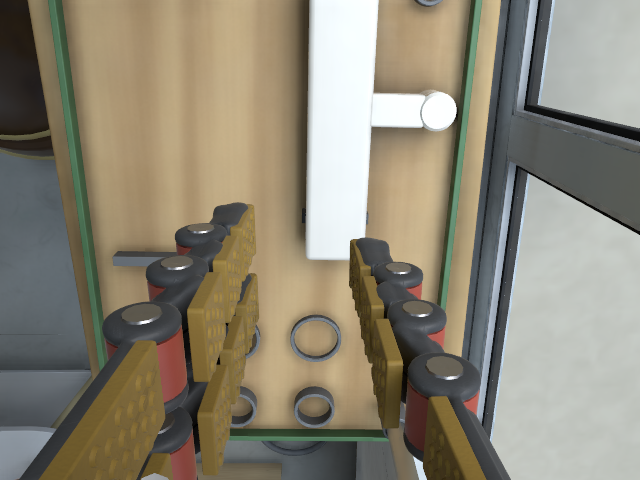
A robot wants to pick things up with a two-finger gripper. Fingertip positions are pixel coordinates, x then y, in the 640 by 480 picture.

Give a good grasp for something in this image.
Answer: [[282, 405], [346, 403]]

